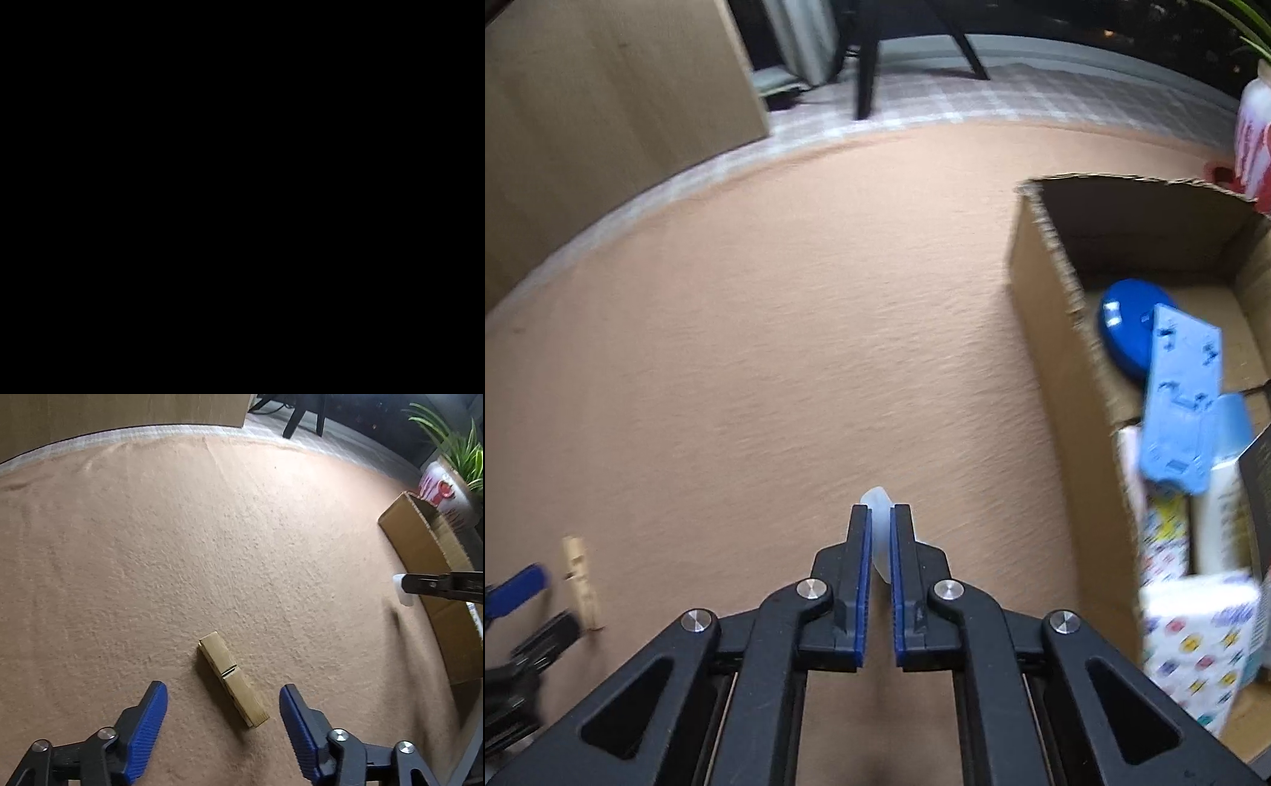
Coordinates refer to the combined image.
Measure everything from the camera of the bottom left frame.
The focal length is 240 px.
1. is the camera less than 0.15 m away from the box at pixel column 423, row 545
nope
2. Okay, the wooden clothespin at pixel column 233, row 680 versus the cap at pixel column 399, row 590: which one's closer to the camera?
The closer one is the wooden clothespin.
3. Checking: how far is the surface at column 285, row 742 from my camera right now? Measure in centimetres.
The surface at column 285, row 742 sits about 12.7 cm away.
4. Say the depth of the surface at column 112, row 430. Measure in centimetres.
That's 24.1 cm.
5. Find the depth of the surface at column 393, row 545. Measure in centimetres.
Close to 28.4 cm.
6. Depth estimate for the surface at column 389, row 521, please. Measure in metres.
It's about 0.280 m away.
